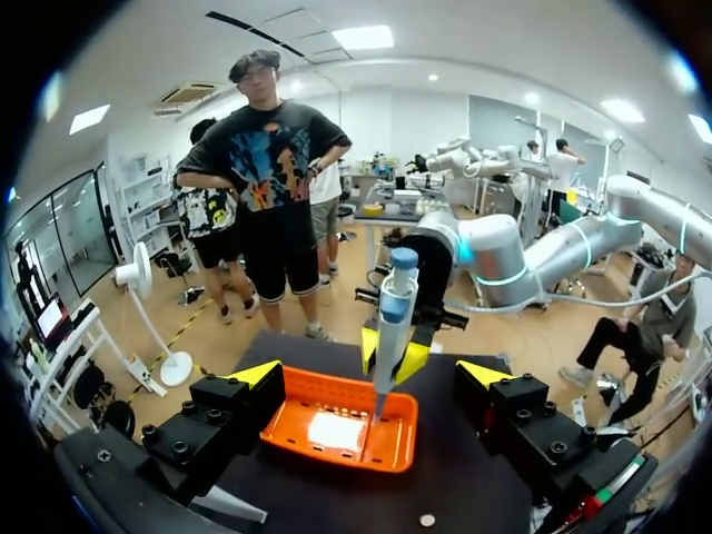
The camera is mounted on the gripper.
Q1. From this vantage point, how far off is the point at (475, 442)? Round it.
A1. 0.3 m

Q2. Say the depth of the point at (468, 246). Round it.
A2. 0.4 m

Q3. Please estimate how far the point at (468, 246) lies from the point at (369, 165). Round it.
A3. 3.7 m

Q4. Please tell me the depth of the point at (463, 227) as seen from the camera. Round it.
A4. 0.4 m

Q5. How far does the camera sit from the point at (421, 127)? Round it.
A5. 3.9 m

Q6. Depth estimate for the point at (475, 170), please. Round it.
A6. 1.2 m

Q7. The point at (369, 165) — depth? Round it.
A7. 3.5 m

